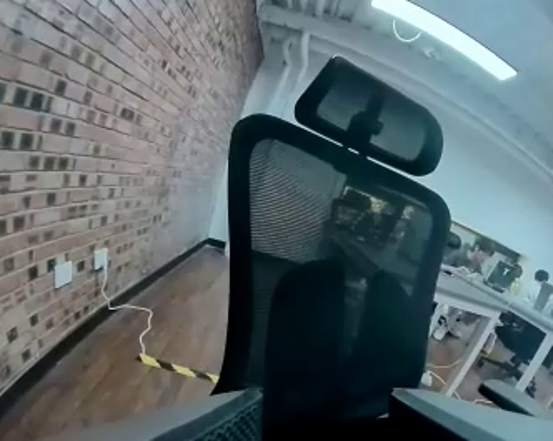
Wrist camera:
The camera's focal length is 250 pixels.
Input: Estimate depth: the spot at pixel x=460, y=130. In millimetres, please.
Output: Maybe 2647 mm.
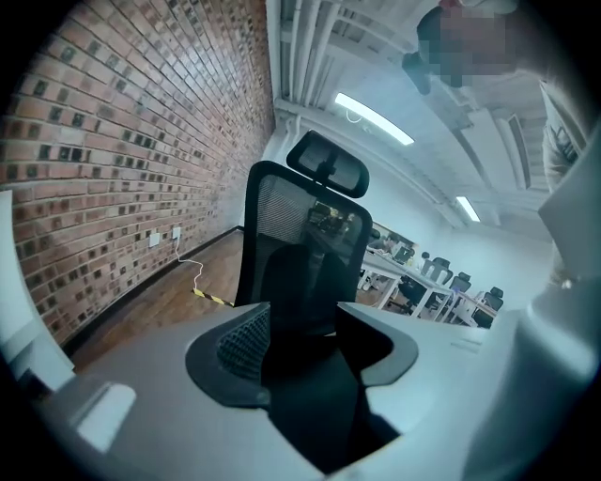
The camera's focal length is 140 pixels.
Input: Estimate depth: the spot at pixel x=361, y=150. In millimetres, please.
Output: Maybe 2256 mm.
